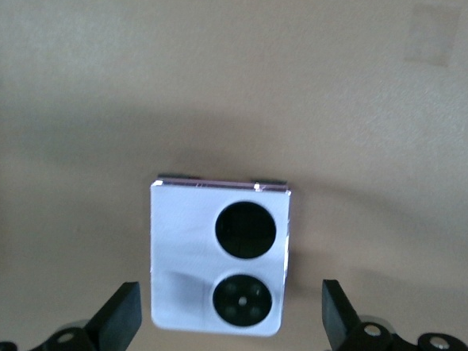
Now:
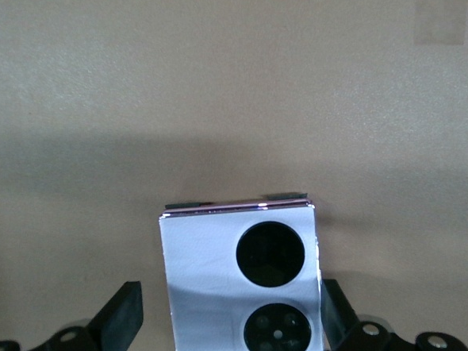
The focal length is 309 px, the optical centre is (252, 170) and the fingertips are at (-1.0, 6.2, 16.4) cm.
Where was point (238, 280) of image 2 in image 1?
[214, 249]
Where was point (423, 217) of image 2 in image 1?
[388, 217]
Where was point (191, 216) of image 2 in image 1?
[180, 187]
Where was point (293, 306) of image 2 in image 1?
[259, 279]
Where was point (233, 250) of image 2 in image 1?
[213, 222]
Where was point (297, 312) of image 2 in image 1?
[261, 284]
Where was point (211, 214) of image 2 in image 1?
[197, 188]
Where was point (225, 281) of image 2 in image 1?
[203, 248]
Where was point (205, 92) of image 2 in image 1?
[208, 76]
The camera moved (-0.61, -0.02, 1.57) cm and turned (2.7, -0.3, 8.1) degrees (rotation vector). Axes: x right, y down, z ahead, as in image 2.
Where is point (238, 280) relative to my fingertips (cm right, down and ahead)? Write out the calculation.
In image 1: (214, 249)
Lens distortion: small
With the camera's turn undone = (214, 249) rotated by (-2.7, 0.3, -8.1) degrees = (228, 269)
Parallax in y = 269 - 280 = -11 px
Pixels from centre = 269 - 170 = 99 px
Depth = (focal length * move down - pixels from centre * move ahead) / parallax = (309 * (-0.02) - 99 * 1.57) / (-11) = (-6.18 - 155.43) / (-11) = -161.61 / (-11) = 14.7 cm
Right of the camera = (x - centre x) * depth / focal length = (238 - 252) * 14.7 / 309 = -0.7 cm
Down from the camera = (y - centre y) * depth / focal length = (280 - 170) * 14.7 / 309 = 5.2 cm
From the fingertips = (right, down, depth) - fingertips = (-0.7, 5.2, 14.7) - (-1.0, 6.2, 16.4) = (0.3, -1.0, -1.7) cm
Between the fingers? maybe
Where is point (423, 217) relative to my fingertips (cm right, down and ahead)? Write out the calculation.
In image 1: (388, 217)
Lens distortion: small
With the camera's turn undone = (388, 217) rotated by (-2.7, 0.3, -8.1) degrees = (397, 212)
Parallax in x = 397 - 423 = -26 px
Pixels from centre = 397 - 252 = 145 px
Depth = (focal length * move right - pixels from centre * move ahead) / parallax = (309 * (-0.61) - 145 * 1.57) / (-26) = (-188.49 - 227.65) / (-26) = -416.14 / (-26) = 16.0 cm
Right of the camera ≈ 9.0 cm
Down from the camera ≈ 2.5 cm
From the fingertips = (right, down, depth) - fingertips = (9.0, 2.5, 16.0) - (-1.0, 6.2, 16.4) = (10.0, -3.7, -0.4) cm
Between the fingers? no
